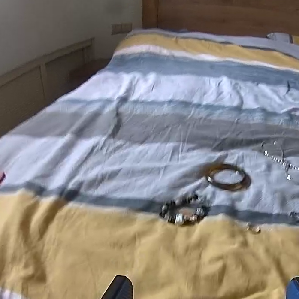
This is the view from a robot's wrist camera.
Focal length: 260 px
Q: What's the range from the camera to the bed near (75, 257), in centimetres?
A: ~33.5 centimetres
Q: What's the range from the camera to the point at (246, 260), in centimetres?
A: ~29.3 centimetres
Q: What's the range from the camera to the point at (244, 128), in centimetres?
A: ~61.9 centimetres
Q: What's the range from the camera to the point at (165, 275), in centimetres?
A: ~29.6 centimetres
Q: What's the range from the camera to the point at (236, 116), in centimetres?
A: ~68.5 centimetres
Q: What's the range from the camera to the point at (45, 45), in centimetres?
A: ~157.6 centimetres
